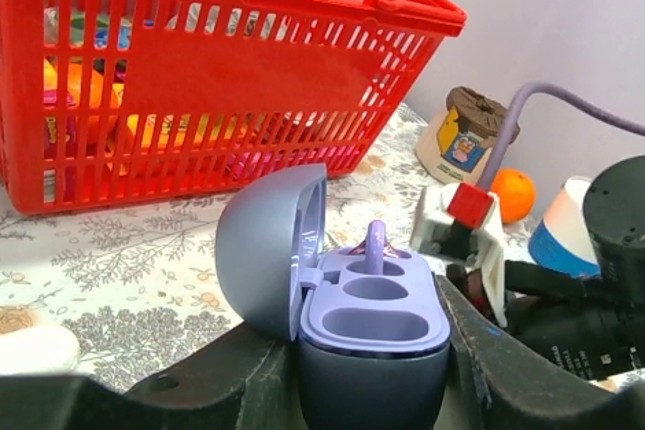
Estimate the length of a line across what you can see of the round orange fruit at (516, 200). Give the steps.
Real size ≈ 7.2 cm
Endpoints: (506, 170), (523, 218)
Size in the image = √((523 − 506)² + (218 − 170)²) = 51 px
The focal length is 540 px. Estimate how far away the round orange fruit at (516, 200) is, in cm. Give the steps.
Distance = focal length × real size ÷ size in the image = 540 × 7.2 ÷ 51 = 76.2 cm
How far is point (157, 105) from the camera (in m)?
0.422
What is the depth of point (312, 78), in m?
0.508
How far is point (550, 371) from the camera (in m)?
0.084
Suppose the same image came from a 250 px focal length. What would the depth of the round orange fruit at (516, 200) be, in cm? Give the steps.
Distance = focal length × real size ÷ size in the image = 250 × 7.2 ÷ 51 = 35.3 cm
